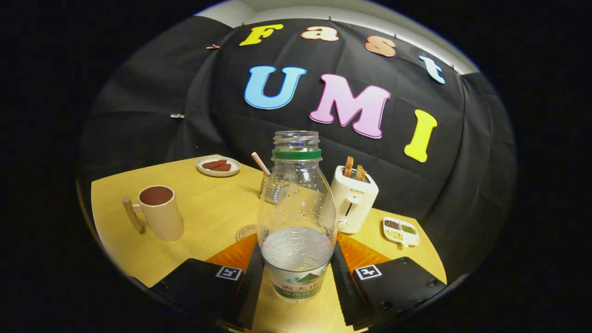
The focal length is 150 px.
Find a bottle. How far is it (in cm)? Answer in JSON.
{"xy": [297, 230], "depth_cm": 9.2}
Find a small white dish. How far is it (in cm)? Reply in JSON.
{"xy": [208, 158], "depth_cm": 65.8}
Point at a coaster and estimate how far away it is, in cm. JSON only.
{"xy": [247, 230], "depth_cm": 31.7}
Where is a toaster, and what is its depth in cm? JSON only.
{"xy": [354, 192], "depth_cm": 34.7}
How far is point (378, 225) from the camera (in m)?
0.460
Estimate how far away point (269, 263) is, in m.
0.098
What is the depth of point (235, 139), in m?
0.792
